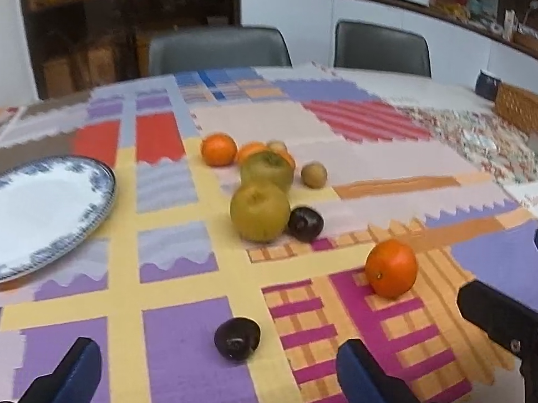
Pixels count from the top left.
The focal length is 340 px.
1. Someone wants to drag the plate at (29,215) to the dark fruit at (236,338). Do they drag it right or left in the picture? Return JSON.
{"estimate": "right"}
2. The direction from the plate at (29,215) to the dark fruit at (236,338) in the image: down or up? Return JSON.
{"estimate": "down"}
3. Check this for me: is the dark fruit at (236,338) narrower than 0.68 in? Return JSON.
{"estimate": false}
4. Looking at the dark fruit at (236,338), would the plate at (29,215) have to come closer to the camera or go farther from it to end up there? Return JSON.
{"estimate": "closer"}
